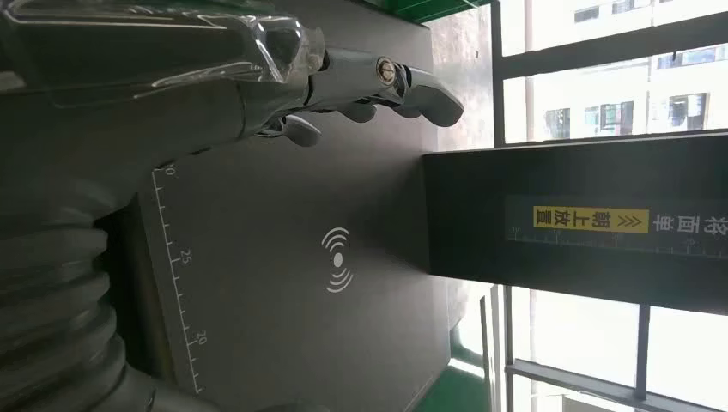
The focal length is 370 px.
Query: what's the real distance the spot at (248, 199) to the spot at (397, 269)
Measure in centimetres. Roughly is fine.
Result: 20
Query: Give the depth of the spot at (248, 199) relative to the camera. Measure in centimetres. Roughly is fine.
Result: 22
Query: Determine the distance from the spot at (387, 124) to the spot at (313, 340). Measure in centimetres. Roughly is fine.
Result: 21
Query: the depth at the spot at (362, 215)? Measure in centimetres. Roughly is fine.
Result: 33
